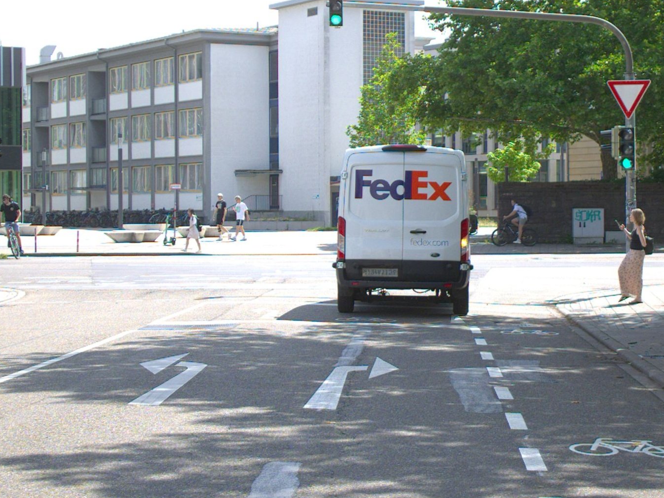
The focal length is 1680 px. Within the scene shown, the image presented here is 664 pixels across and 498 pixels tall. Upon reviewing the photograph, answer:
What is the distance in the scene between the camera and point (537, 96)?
5922 cm

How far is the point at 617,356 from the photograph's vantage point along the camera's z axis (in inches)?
744

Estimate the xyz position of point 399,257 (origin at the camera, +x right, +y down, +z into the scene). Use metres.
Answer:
(0.98, 0.13, 24.59)

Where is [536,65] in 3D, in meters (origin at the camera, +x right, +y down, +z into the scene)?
(7.33, -6.54, 60.25)

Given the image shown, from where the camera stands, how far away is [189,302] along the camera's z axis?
28495mm

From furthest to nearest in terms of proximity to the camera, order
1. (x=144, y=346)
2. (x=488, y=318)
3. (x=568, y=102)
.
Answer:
(x=568, y=102), (x=488, y=318), (x=144, y=346)

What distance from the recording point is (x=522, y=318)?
2549 centimetres

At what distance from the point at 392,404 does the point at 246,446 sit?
2666 mm

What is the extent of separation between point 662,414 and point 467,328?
30.8 feet

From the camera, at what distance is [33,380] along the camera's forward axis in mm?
15404

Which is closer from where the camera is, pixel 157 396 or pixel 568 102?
pixel 157 396

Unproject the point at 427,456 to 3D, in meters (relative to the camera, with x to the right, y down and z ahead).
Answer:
(0.61, 1.33, 10.83)

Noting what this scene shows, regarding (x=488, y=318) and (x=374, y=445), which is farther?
(x=488, y=318)

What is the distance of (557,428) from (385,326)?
1064 cm

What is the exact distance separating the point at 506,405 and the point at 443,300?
11.9 meters

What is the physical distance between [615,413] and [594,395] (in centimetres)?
133

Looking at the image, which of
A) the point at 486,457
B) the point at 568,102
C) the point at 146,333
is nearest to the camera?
the point at 486,457

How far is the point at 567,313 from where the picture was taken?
27062 millimetres

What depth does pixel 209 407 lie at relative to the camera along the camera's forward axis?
43.5 feet

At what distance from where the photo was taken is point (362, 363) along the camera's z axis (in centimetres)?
1738

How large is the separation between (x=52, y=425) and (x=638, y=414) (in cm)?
464

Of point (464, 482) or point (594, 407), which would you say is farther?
point (594, 407)

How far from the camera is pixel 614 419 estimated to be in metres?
13.0
